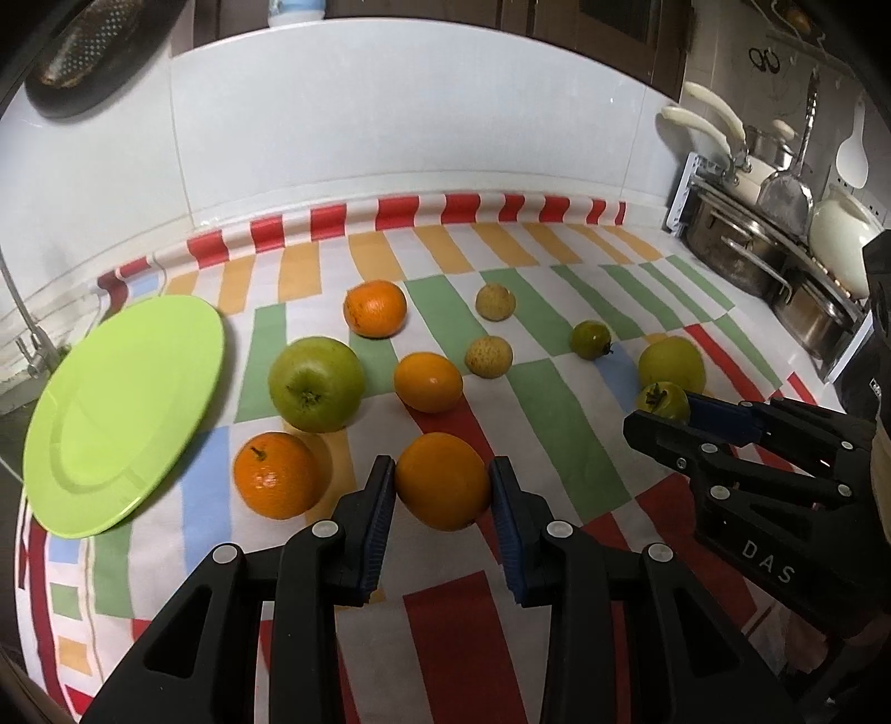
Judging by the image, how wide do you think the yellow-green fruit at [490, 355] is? ~2.9 cm
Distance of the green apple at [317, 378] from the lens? ~15.1 cm
